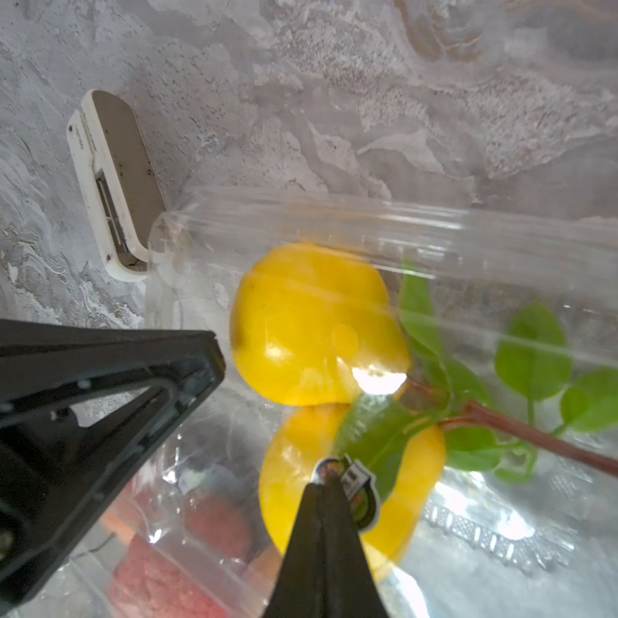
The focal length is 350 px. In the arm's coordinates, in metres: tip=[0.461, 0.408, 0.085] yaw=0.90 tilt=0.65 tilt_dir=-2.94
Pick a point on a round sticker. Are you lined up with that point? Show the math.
Round sticker: at (354, 489)
Spot straight below the gripper: (403, 419)
Offset right in the image ≈ 0.008 m (measured parallel to the ground, though from here the point appears left of the landing spot)
Offset up in the image ≈ 0.005 m (measured parallel to the ground, though from here the point appears below the landing spot)
Image right, in the arm's axes = (cos(yaw), sin(yaw)) = (cos(0.90), sin(0.90)) = (0.622, 0.783)
Image up, in the arm's axes = (-sin(yaw), cos(yaw)) = (-0.783, 0.622)
Move = offset right × image right + offset up × image up = 0.008 × (0.622, 0.783) + 0.005 × (-0.783, 0.622) = (0.001, 0.009) m
Goal = tip + move = (0.461, 0.408) + (0.001, 0.009) = (0.462, 0.417) m
Length of the move = √(0.001² + 0.009²) = 0.009 m
Lined up (within 0.02 m)? 0.009 < 0.02, so yes
